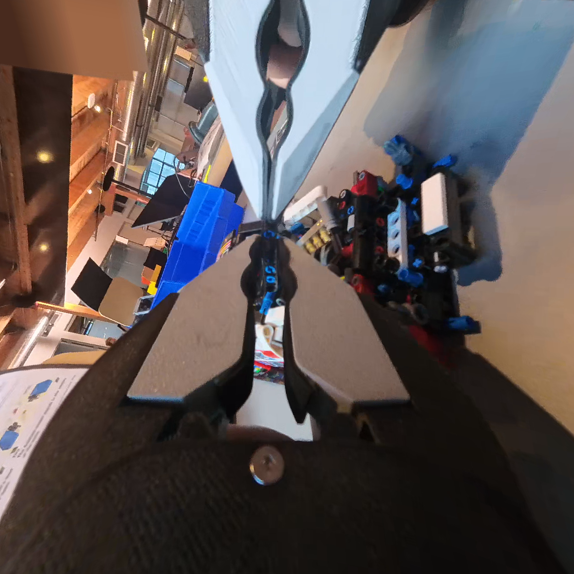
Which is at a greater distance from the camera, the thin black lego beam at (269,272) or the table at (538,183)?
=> The thin black lego beam
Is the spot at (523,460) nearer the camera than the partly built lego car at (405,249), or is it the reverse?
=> The spot at (523,460)
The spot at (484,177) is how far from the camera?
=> 12.6 cm
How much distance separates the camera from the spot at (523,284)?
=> 10.3 cm
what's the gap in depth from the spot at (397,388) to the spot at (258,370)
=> 18.3 cm
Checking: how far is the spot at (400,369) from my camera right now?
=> 7.4 cm
